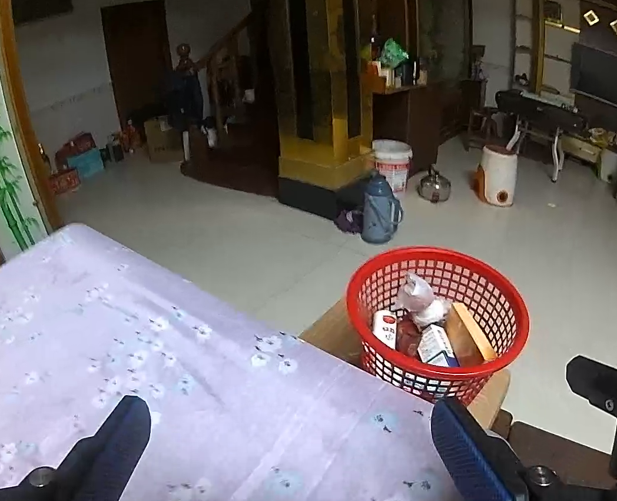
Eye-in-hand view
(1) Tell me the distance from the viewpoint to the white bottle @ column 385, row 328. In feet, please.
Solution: 1.4
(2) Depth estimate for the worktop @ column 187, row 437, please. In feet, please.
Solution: 0.9
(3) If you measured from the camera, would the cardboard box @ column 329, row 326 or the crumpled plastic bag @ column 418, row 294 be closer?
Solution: crumpled plastic bag
